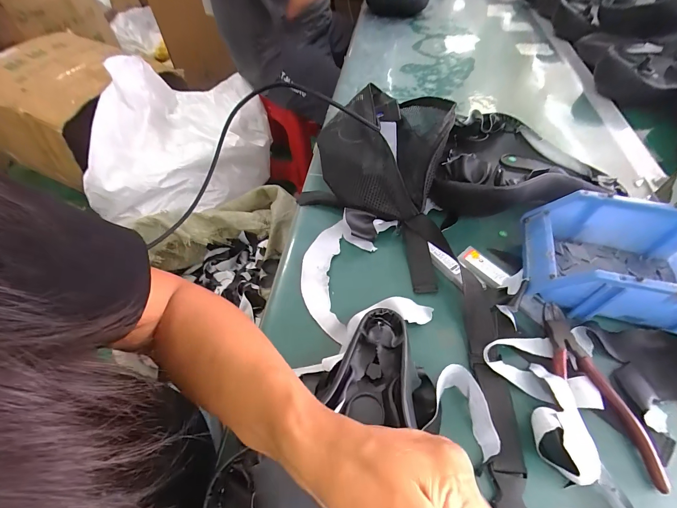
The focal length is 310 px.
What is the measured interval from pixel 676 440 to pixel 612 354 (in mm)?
75

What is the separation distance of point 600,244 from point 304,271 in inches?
14.49

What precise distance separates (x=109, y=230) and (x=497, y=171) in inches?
16.04

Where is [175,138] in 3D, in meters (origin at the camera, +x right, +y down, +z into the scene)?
(-0.684, -0.482, 1.298)

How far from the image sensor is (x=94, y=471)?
0.455ft

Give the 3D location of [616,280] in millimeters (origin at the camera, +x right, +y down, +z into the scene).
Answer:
(250, 23, 279)

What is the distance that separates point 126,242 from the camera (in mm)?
247

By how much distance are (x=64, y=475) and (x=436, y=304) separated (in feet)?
1.042

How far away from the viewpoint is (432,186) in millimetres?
415

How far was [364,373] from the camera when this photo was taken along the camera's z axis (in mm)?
269

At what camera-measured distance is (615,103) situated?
634 mm

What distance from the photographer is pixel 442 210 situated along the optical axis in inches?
17.40

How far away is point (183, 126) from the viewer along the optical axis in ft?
4.240

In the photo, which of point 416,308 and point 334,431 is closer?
point 334,431

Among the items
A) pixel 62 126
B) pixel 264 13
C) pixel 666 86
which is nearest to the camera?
pixel 666 86

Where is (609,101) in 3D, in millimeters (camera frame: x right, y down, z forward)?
(557, -312, 636)

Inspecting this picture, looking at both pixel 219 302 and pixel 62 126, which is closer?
pixel 219 302

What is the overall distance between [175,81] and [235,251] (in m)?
1.080

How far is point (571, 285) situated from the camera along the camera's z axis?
302mm

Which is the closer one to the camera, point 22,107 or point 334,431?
point 334,431

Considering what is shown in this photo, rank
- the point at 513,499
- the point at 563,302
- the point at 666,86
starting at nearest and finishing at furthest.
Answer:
1. the point at 513,499
2. the point at 563,302
3. the point at 666,86

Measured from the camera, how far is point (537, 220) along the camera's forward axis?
1.234ft

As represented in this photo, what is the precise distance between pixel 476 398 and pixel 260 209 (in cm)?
79.0
